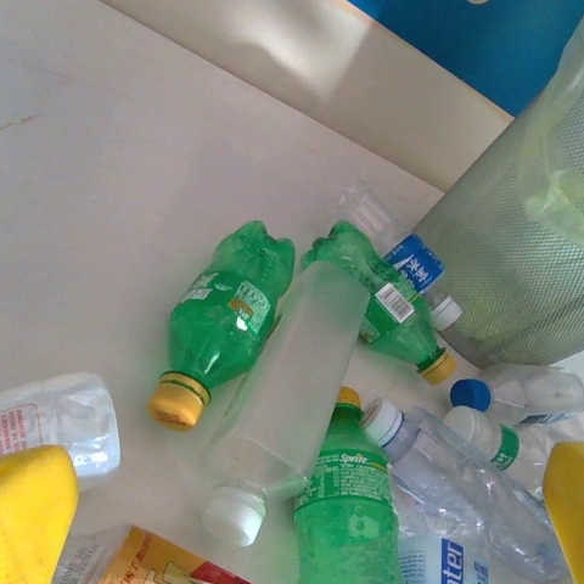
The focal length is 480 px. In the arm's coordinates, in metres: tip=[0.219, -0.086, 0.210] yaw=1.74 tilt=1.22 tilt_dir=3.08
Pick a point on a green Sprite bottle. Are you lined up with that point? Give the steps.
Green Sprite bottle: pixel (344, 516)
Spot straight below the gripper: (116, 580)
Offset right in the picture ~ 0.116 m
Offset up in the picture ~ 0.041 m
Picture right, in the arm's axes = (cos(yaw), sin(yaw)) = (cos(1.74), sin(1.74)) = (-0.168, 0.986)
Picture up, in the arm's axes = (-sin(yaw), cos(yaw)) = (-0.986, -0.168)
Move = offset right * picture right + offset up * picture up = 0.116 * (-0.168, 0.986) + 0.041 * (-0.986, -0.168) = (-0.060, 0.107) m
New position = tip + move = (0.219, -0.086) + (-0.060, 0.107) = (0.159, 0.021) m
Distance to move = sqrt((-0.060)**2 + 0.107**2) = 0.123 m
Lined up (within 0.02 m)? 0.123 >= 0.02, so no
